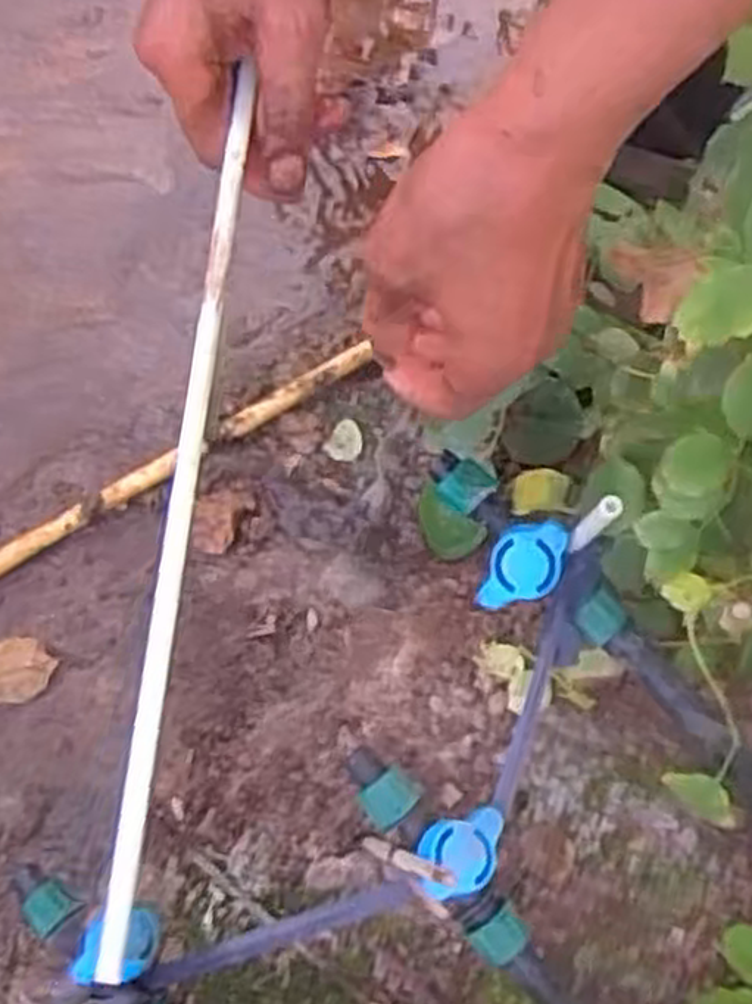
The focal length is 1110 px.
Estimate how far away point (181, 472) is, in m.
0.385
